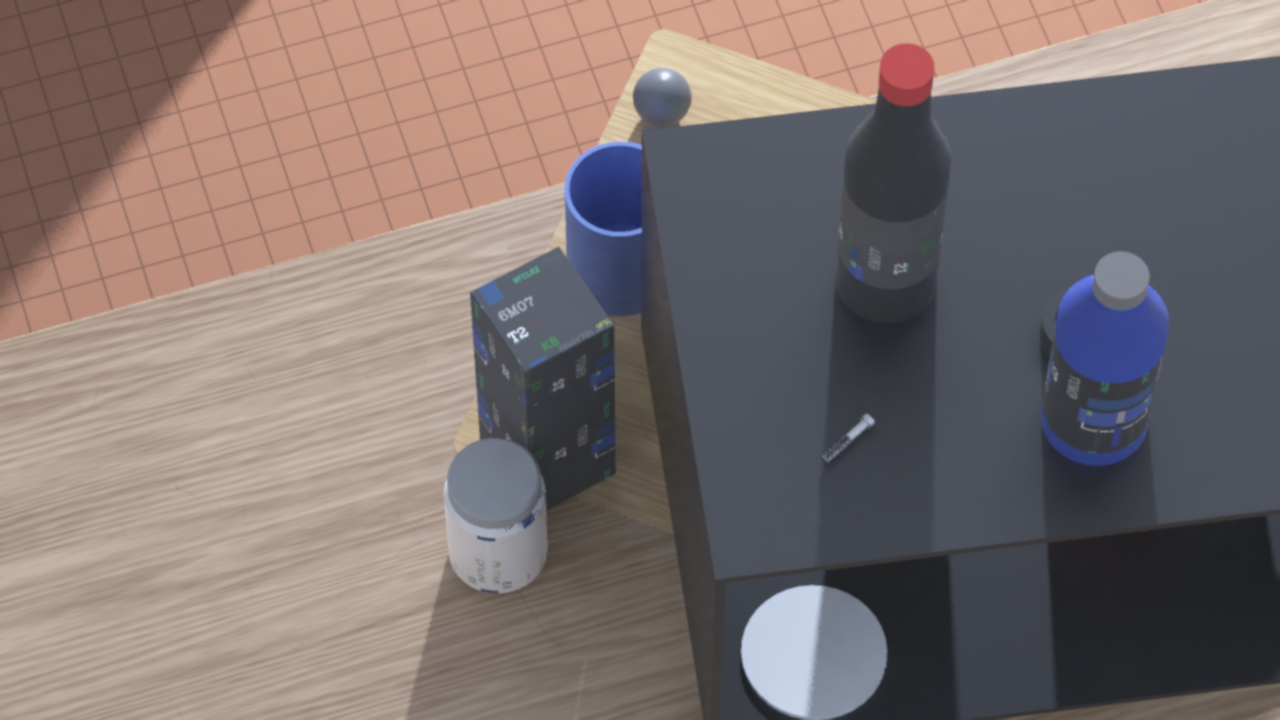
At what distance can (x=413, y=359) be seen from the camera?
283.3cm

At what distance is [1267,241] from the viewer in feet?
8.496

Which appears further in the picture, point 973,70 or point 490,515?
point 973,70

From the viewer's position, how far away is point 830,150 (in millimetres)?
2621

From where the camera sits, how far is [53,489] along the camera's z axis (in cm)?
278.6

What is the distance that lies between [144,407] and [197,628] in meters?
0.164

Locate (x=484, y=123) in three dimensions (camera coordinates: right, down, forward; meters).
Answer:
(-0.134, -0.204, 3.751)

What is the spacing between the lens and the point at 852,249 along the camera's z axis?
8.233 ft

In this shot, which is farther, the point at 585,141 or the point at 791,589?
the point at 585,141

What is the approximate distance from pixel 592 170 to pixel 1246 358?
0.480 metres

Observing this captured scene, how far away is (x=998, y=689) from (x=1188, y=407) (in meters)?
0.268

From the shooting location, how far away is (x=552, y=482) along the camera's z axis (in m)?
2.749

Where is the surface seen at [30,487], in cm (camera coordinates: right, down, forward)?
(-39.1, 8.2, 278.7)

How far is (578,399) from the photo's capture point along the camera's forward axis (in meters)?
2.676

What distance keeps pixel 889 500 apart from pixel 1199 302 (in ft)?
0.750

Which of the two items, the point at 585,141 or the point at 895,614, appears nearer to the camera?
the point at 895,614

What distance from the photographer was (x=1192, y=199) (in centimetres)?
260.4
